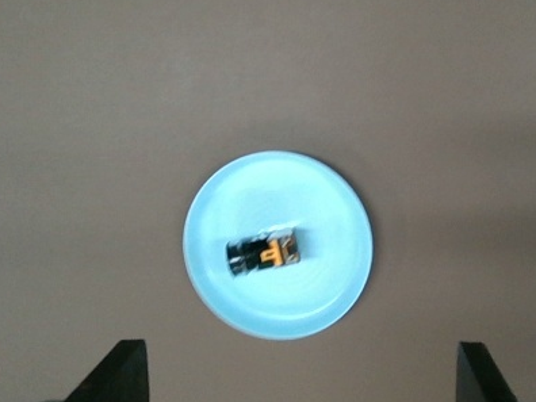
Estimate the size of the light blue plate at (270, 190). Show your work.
Real size ≈ 18.5 cm
Edges: (183, 245), (371, 245)
Apparent size = 371 - 183 = 188 px
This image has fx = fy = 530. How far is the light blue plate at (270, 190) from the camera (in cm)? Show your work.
Distance from the camera = focal length · real size / apparent size = 530 · 18.5 / 188 = 52.2 cm
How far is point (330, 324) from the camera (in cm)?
50.8
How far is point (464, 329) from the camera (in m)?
0.514
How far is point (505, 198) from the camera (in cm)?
49.4
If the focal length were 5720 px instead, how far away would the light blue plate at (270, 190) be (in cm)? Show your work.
Distance from the camera = focal length · real size / apparent size = 5720 · 18.5 / 188 = 562.9 cm
